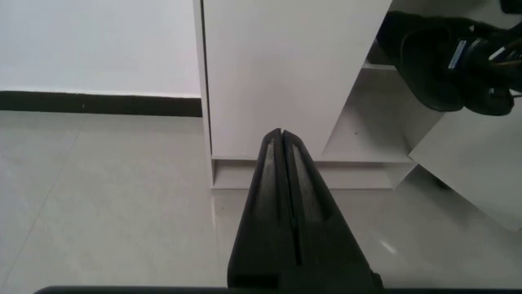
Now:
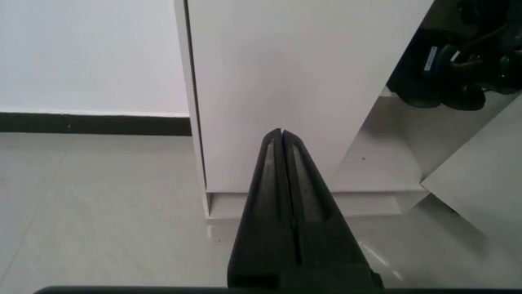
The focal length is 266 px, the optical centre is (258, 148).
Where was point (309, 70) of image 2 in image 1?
[305, 37]
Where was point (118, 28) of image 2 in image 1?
[134, 11]
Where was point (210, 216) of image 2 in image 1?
[214, 186]
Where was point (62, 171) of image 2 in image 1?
[77, 146]
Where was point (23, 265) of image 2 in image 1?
[45, 225]
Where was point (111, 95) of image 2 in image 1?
[124, 75]
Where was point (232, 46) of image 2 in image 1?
[240, 14]
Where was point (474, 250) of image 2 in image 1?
[458, 220]
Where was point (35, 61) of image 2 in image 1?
[56, 42]
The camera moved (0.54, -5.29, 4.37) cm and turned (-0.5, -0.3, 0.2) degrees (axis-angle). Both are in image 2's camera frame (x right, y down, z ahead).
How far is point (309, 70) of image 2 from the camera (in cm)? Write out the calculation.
Same point in image 1: (305, 37)
Lens distortion: small
Corrected for the turn = (305, 37) rotated by (0.5, 0.3, -0.2) degrees = (306, 34)
Shift in y = 34 − 70 = -36 px
Pixels from centre = 34 − 148 = -114 px
Depth = (focal length × move down − pixels from centre × move ahead) / shift = (266 × (-5.29) − (-114) × 4.37) / (-36) = (-1407.14 − (-498.18)) / (-36) = -908.96 / (-36) = 25.2 cm
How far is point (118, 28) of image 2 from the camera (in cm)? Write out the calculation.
Same point in image 1: (134, 11)
Lens distortion: small
Corrected for the turn = (134, 11) rotated by (0.5, 0.3, -0.2) degrees = (135, 9)
Shift in y = 9 − 28 = -19 px
Pixels from centre = 9 − 148 = -139 px
Depth = (focal length × move down − pixels from centre × move ahead) / shift = (266 × (-5.29) − (-139) × 4.37) / (-19) = (-1407.14 − (-607.43)) / (-19) = -799.71 / (-19) = 42.1 cm
